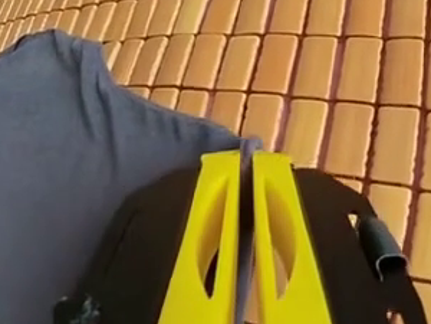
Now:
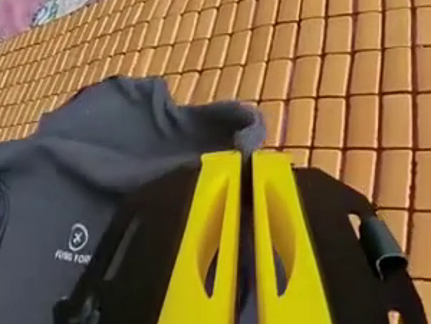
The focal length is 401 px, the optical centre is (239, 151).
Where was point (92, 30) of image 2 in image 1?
out of view
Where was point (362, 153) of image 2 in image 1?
out of view
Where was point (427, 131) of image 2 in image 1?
out of view
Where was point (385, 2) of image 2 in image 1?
out of view
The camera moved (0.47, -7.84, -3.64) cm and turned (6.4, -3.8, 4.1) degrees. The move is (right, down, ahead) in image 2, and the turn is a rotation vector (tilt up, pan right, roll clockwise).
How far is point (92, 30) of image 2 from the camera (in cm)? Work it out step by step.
Same point in image 1: out of view, so can't triangulate
Depth by eye ≈ 51.4 cm
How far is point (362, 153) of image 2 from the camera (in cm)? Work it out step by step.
Same point in image 1: out of view, so can't triangulate
Depth by eye ≈ 25.7 cm
